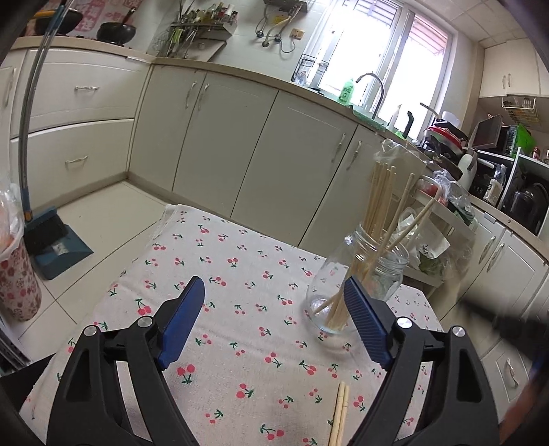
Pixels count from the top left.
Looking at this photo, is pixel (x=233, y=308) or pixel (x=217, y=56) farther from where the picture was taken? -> Pixel (x=217, y=56).
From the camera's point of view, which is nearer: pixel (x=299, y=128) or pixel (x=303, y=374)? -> Pixel (x=303, y=374).
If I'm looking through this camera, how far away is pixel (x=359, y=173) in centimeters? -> 86.0 centimetres.
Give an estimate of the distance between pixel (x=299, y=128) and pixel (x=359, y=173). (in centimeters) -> 32.7 centimetres.
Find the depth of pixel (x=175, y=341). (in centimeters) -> 6.9 centimetres.
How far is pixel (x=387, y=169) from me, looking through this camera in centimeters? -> 19.8 centimetres.
